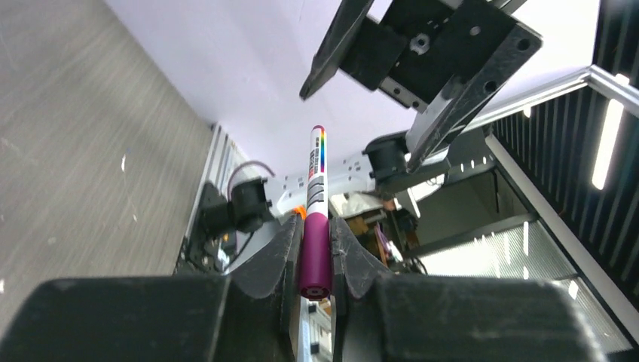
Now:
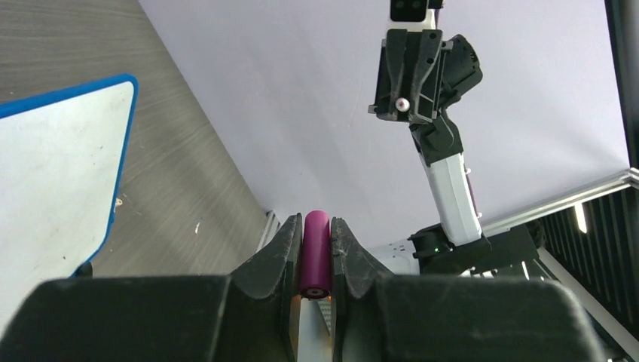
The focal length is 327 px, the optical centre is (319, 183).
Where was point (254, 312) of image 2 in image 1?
on the gripper
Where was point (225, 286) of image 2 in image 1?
on the gripper
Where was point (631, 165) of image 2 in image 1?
[593, 62]
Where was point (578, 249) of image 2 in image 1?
[519, 132]
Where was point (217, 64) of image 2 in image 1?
out of view
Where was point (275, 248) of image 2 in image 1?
on the gripper
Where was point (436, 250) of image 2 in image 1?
[394, 168]
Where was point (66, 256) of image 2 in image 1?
out of view
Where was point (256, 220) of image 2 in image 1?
[199, 137]
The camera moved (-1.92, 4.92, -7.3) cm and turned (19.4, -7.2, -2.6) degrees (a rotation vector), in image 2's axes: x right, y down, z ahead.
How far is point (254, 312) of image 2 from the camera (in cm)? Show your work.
Match in image 1: it moves with the camera, so can't triangulate
Depth ≈ 4.8 cm
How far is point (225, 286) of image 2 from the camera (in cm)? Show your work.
Match in image 1: it moves with the camera, so can't triangulate
Depth ≈ 3.9 cm
